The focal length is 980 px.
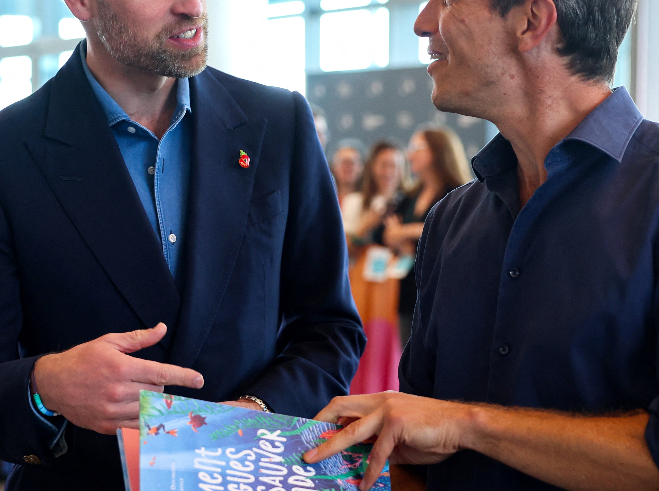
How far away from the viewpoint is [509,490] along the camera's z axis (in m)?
1.25

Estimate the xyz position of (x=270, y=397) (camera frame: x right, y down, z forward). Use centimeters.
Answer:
(-9, 22, 143)

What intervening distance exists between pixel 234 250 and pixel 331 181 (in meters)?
0.24

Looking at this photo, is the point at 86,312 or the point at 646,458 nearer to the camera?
the point at 646,458

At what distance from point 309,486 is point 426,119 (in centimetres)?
749

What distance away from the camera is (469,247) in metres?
1.40

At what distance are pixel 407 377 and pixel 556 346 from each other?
338mm

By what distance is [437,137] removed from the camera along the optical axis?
537 cm

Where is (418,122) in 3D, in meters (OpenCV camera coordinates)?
(0.78, -1.08, 8.53)

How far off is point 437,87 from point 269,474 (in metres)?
0.61

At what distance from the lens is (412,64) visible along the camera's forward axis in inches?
354

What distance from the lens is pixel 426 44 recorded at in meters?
1.47

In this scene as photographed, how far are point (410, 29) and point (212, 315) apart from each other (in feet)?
27.7

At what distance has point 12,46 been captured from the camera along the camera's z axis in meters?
12.9

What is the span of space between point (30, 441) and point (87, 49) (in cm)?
66

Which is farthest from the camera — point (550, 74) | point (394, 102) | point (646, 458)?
point (394, 102)

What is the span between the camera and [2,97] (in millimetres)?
13269

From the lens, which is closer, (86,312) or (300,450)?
(300,450)

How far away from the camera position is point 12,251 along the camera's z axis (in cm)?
149

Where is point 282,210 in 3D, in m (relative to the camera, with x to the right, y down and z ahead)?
(-0.08, -0.06, 1.59)

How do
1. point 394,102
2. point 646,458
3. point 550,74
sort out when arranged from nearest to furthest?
point 646,458 → point 550,74 → point 394,102

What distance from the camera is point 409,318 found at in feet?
18.1

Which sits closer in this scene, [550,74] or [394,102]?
[550,74]
